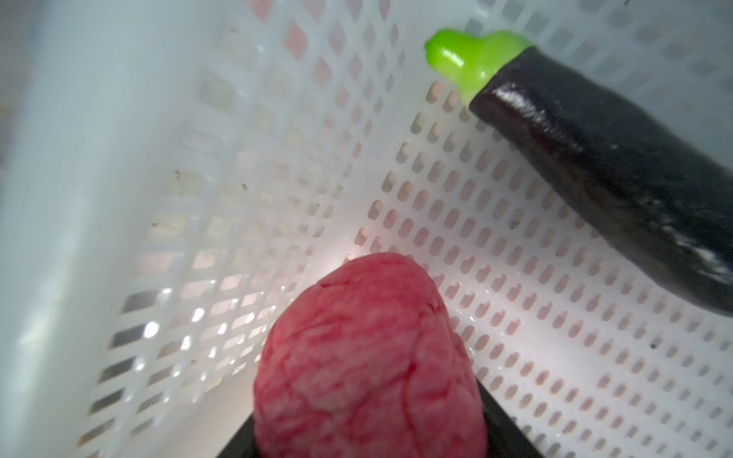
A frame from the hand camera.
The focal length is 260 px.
distance the surface at (441,266) to the surface at (586,263) - 0.076 meters
the surface at (449,154) z-depth - 0.139 meters
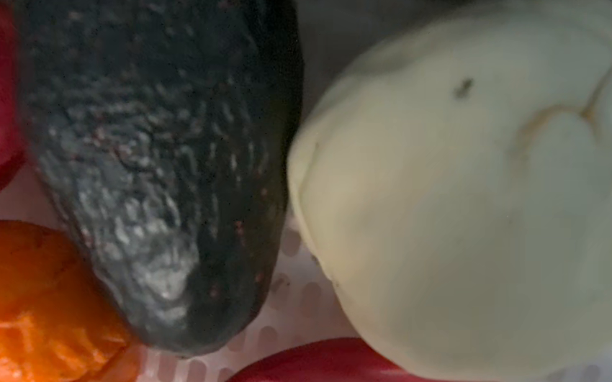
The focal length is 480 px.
distance the surface at (60,11) to the surface at (534,168) - 0.088 meters
the surface at (428,133) z-depth - 0.088 meters
